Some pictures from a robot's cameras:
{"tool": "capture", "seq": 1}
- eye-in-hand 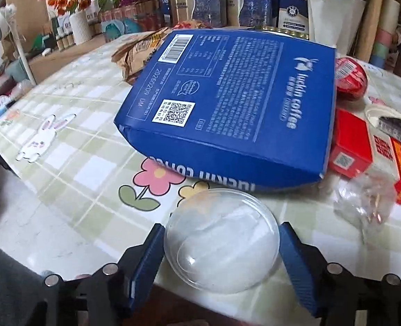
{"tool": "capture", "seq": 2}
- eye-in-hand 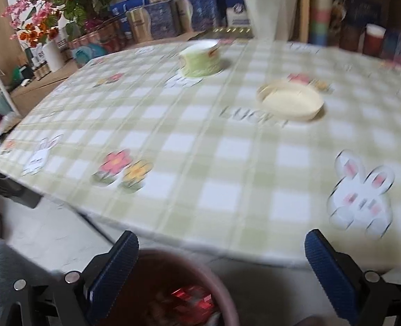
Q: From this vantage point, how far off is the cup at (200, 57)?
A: Approximately 0.340 m.
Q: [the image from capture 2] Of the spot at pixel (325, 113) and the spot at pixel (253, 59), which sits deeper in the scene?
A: The spot at pixel (253, 59).
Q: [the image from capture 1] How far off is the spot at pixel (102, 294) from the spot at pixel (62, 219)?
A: Approximately 0.114 m.
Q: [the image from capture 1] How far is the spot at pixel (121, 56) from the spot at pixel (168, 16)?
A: Approximately 0.717 m.
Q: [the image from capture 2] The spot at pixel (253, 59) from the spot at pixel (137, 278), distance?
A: Approximately 0.506 m.
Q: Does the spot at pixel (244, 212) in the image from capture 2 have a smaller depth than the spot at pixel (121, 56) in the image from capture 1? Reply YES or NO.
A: YES.
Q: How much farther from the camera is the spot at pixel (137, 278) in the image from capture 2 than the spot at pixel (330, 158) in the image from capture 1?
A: 0.232 m.
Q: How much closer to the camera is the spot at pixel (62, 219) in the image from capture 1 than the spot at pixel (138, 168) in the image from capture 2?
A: 0.094 m.
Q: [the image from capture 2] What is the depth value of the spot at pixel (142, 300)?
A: Approximately 0.389 m.
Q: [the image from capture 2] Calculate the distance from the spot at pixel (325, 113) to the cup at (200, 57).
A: Approximately 0.224 m.
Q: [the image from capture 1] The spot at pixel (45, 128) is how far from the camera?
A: Approximately 0.245 m.
